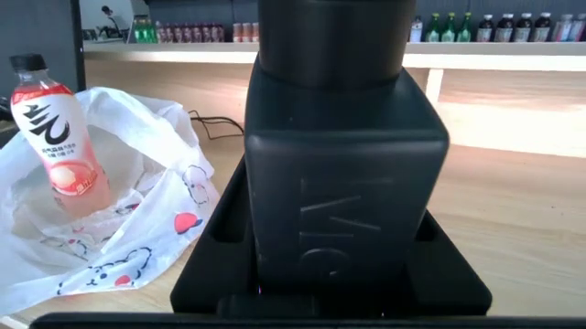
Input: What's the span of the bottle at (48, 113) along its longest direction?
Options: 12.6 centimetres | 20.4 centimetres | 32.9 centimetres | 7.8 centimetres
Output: 20.4 centimetres
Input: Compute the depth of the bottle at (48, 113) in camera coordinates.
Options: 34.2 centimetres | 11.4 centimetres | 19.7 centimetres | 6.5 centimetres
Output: 34.2 centimetres
